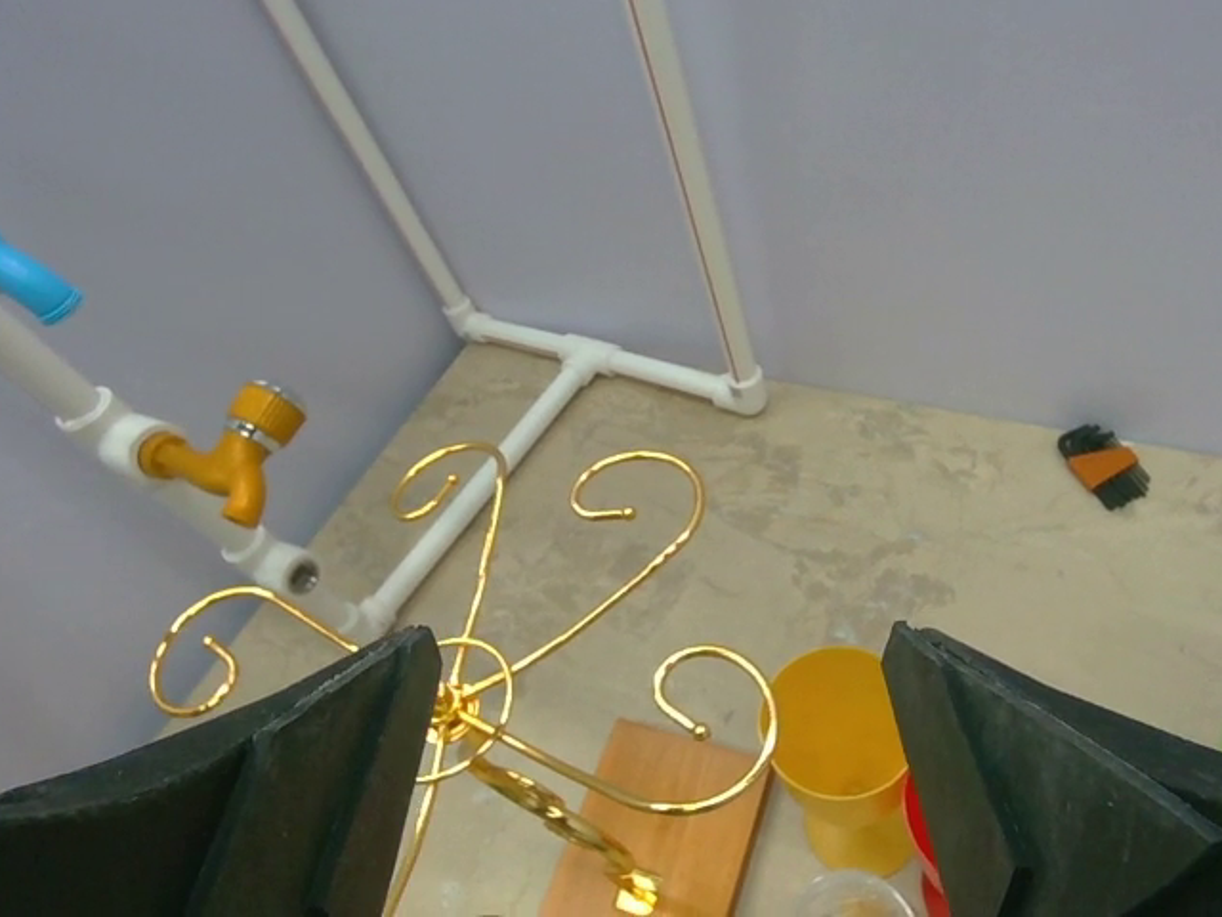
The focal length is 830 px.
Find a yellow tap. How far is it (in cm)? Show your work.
Position in the image: (222, 469)
Endpoints: (199, 485), (250, 383)
Span in pixels = √((250 - 199)² + (485 - 383)²) = 114 px
Physical span ≈ 6.4 cm
Distance = focal length × physical span / span in pixels = 830 × 6.4 / 114 = 46.6 cm
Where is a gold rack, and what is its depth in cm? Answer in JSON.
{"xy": [459, 726], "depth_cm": 30.9}
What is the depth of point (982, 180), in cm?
56.3
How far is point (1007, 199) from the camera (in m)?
0.565
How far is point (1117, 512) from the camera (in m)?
0.640
